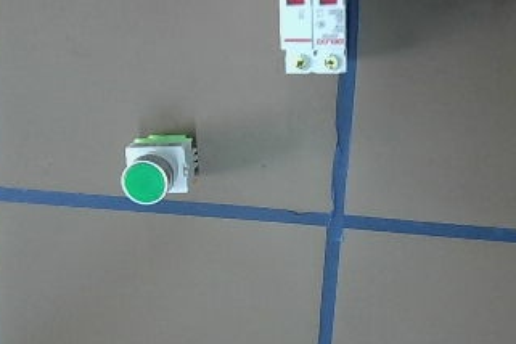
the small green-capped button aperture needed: 1 inch.
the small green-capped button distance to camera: 17 inches.
